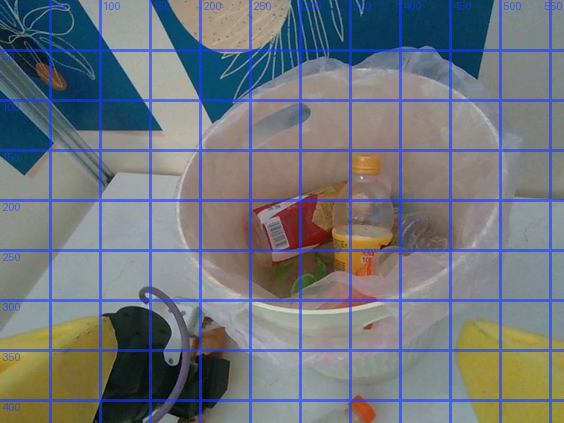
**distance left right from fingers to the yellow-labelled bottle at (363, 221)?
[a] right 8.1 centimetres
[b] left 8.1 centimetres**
[a]

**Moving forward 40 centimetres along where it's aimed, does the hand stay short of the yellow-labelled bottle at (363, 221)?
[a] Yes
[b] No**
[b]

